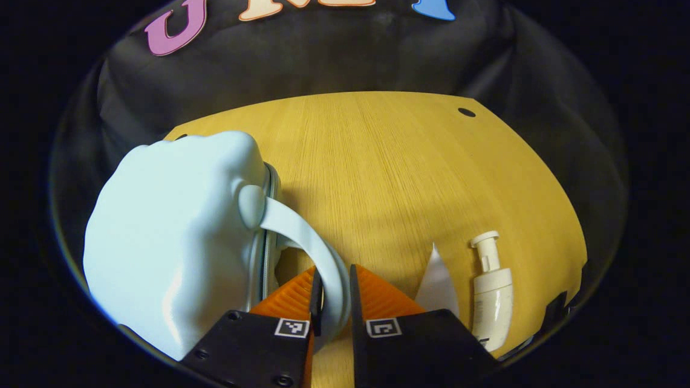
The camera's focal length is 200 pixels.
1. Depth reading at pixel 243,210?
125 mm.
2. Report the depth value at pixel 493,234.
168 mm.
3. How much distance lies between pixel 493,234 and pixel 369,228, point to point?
152 mm.
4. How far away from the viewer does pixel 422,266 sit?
191 mm.
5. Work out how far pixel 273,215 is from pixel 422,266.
167 mm.
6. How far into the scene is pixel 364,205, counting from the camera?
246 mm.
